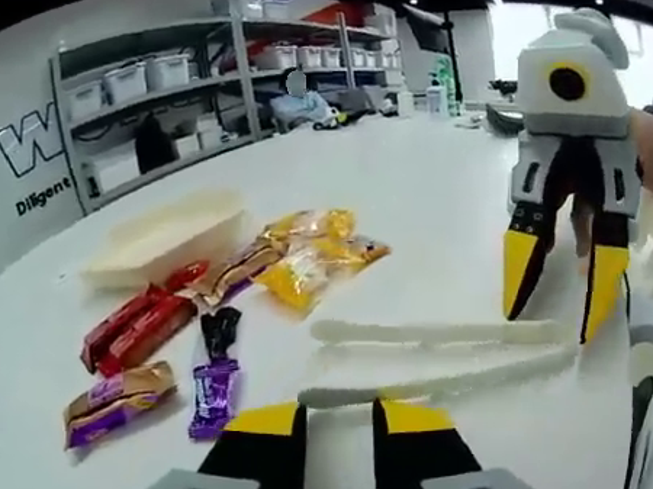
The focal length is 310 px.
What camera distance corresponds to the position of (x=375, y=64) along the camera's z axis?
352.7 centimetres

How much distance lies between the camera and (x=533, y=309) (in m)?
0.150

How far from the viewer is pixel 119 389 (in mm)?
122

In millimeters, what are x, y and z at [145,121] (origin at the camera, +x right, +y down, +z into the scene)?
(-1484, -1037, 2060)

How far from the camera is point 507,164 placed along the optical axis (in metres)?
0.423

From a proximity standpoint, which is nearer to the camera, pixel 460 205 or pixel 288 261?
pixel 288 261

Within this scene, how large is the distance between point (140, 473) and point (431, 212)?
1.026 feet

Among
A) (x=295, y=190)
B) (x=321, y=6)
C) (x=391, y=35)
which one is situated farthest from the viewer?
(x=391, y=35)

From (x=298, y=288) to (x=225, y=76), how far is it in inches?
94.64

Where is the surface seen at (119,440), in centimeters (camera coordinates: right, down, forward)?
(-11.2, 10.0, 10.9)

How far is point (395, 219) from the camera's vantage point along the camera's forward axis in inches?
11.45

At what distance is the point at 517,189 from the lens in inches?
6.20

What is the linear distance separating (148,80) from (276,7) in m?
1.540

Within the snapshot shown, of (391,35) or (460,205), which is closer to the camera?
(460,205)

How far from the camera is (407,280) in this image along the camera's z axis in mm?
201

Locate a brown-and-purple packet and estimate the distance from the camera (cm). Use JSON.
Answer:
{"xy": [118, 405], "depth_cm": 11.5}

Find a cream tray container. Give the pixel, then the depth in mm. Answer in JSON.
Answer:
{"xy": [164, 237], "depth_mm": 354}

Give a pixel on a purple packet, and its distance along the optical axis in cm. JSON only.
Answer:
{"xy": [214, 396], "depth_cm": 12.6}

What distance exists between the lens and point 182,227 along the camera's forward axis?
0.371m

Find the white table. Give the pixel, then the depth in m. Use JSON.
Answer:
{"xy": [449, 196], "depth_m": 0.328}

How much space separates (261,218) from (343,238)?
140mm
